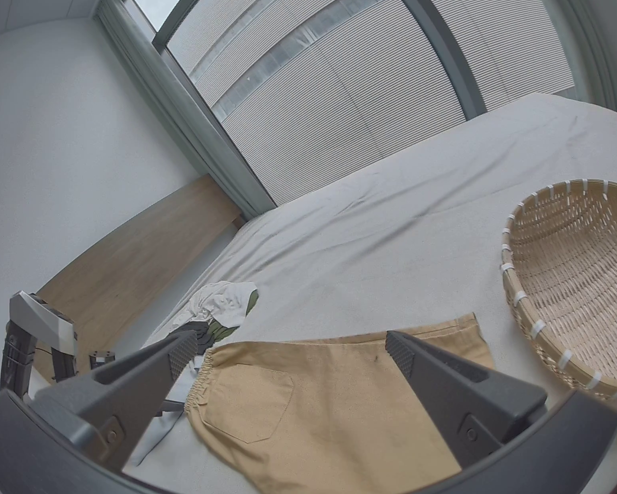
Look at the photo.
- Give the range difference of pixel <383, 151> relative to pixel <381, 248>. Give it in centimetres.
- 63.9 centimetres.
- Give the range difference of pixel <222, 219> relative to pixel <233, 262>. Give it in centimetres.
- 41.4 centimetres.
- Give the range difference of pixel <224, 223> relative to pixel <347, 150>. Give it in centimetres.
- 19.1 centimetres.
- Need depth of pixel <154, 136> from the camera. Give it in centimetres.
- 108.5 centimetres.
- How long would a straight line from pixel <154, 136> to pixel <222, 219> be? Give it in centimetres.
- 79.1 centimetres.
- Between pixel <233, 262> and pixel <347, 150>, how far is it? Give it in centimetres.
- 89.4 centimetres.
